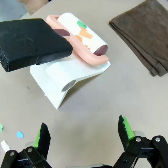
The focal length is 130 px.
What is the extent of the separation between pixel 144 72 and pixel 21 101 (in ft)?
0.878

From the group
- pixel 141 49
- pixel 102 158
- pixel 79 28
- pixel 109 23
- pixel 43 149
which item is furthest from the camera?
pixel 109 23

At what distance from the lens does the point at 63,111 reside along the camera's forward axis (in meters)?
0.239

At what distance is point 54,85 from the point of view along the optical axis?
0.202 meters

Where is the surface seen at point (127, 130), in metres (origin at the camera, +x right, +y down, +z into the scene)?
(0.041, 0.042, 0.106)

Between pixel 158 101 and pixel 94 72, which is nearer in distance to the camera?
pixel 94 72

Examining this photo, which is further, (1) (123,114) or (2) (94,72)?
(1) (123,114)

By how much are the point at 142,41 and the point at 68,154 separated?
10.95 inches

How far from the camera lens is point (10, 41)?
110 mm

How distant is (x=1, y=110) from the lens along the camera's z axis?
0.252 metres

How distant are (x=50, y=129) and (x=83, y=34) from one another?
189 millimetres

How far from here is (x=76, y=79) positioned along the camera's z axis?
163 mm

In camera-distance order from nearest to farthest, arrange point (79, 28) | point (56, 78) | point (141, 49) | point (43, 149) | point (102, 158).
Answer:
1. point (43, 149)
2. point (56, 78)
3. point (79, 28)
4. point (102, 158)
5. point (141, 49)

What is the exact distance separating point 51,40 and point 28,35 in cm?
2.8

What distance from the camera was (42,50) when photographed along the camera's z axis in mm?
126

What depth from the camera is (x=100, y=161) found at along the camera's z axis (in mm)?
217

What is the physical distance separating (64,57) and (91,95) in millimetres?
106

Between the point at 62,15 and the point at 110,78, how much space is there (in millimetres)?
148

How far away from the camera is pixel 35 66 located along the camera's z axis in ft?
0.744

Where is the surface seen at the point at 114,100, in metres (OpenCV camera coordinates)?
(0.058, 0.032, 0.234)

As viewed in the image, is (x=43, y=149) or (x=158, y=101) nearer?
(x=43, y=149)

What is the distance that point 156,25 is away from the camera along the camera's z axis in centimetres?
24.5

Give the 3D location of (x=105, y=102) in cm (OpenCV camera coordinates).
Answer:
(4.1, 3.6, 23.5)
